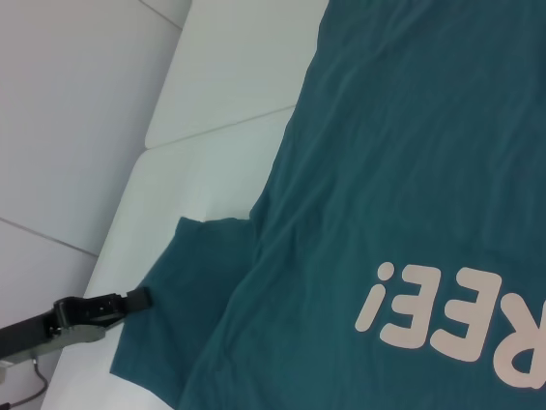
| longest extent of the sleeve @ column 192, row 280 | 17.7 cm. |
